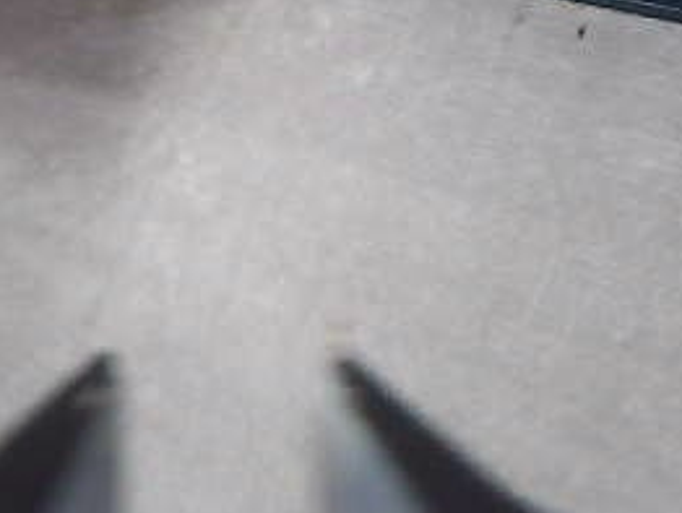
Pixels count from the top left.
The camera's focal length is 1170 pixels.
Give the depth of the spot at pixel (592, 84) relative to the camera. Roughly is fine. Answer in a sentence.
From the look of it, the spot at pixel (592, 84) is 459 mm from the camera.

How far would I have to move to get from the spot at pixel (1, 404) to the spot at pixel (165, 259) in a straight line? Roughly is fine. Answer in a sentence.
The real-world distance between the spot at pixel (1, 404) and the spot at pixel (165, 259) is approximately 90 mm.

What's the depth to the spot at pixel (1, 404)? Roughly is fine. Answer in a sentence.
The spot at pixel (1, 404) is at a depth of 479 mm.

At what distance from the camera does the spot at pixel (165, 259) appear? Roughly is fine. Answer in a sentence.
The distance between the lens and the spot at pixel (165, 259) is 480 mm.

